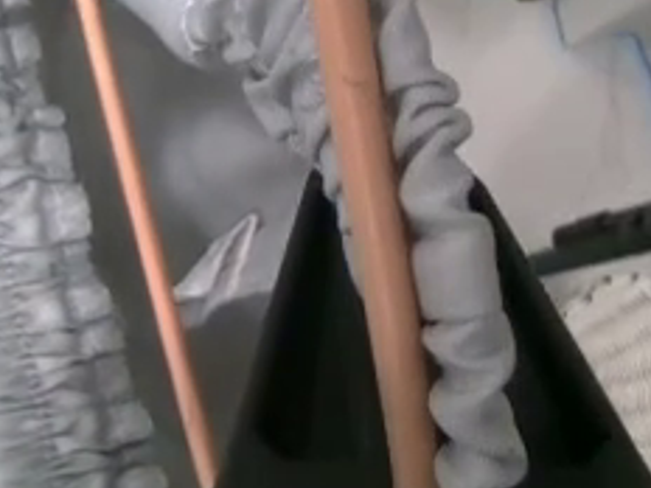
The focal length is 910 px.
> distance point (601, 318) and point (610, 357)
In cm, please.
about 5.4 cm
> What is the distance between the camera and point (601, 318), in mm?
about 922 mm
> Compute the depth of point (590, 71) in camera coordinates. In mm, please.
about 1442 mm
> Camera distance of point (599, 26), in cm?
about 136.2 cm
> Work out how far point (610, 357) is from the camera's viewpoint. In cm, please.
about 94.9 cm
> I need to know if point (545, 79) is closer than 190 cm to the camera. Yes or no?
yes
